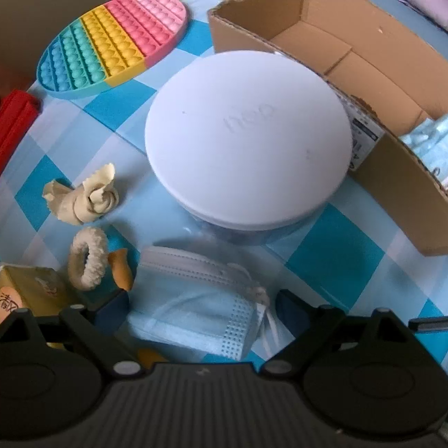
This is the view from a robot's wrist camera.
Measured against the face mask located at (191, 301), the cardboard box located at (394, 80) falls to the right in the image.
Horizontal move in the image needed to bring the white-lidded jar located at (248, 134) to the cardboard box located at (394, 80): right.
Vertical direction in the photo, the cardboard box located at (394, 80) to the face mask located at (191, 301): down.
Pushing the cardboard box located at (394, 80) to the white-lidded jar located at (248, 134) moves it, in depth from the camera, closer
